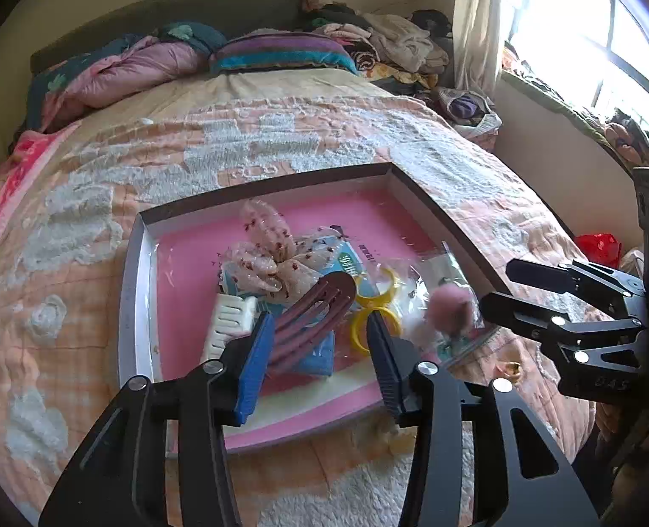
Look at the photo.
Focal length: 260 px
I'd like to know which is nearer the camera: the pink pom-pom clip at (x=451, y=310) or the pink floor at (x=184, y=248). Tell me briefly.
The pink pom-pom clip, by the look of it.
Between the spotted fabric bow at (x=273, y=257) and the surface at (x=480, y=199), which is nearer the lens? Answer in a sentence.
Pretty sure it's the spotted fabric bow at (x=273, y=257).
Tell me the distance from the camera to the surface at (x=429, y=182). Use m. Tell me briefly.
Looks like 0.351 m.
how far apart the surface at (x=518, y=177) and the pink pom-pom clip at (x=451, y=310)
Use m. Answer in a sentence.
My estimate is 0.462 m.
